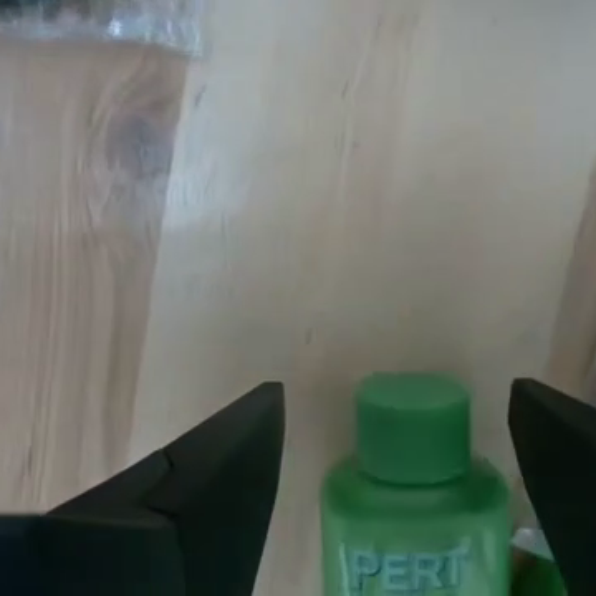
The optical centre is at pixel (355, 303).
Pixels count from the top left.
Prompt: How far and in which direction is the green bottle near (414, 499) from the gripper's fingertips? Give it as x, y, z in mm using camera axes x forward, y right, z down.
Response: -13, 1, 16

